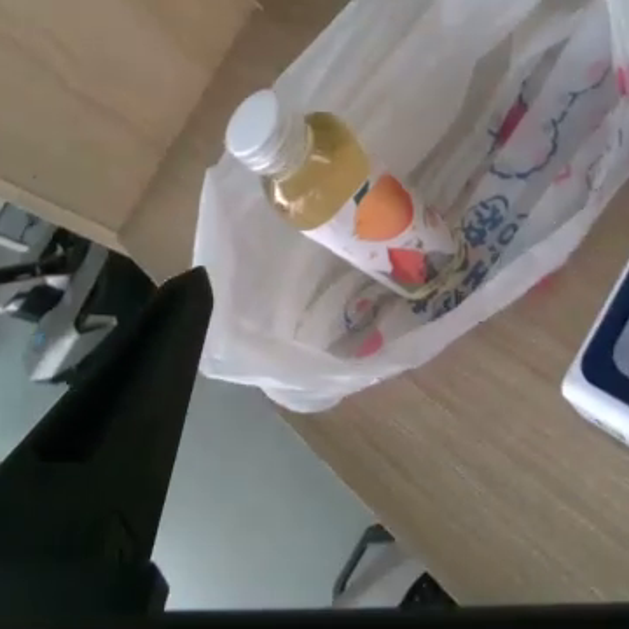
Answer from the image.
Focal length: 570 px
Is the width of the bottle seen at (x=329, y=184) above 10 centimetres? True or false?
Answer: False.
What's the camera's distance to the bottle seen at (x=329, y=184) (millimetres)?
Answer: 301 millimetres.
